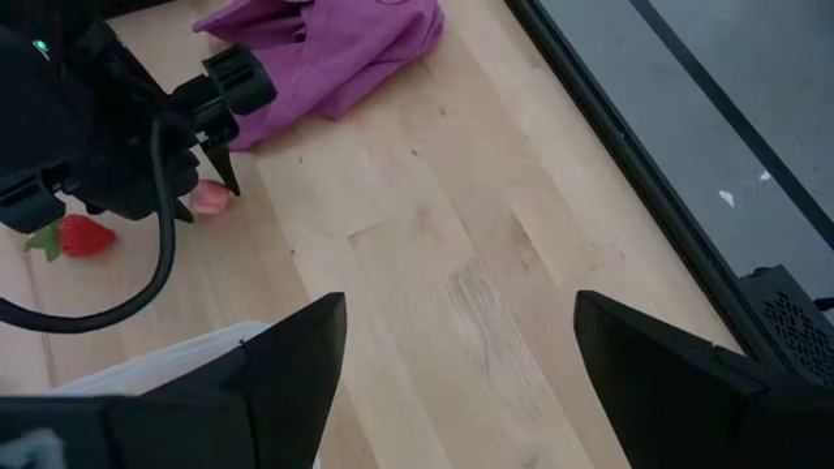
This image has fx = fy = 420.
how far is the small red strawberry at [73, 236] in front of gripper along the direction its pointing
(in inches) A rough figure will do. 8
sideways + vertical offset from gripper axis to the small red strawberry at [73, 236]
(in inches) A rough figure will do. left: 11; down: 2
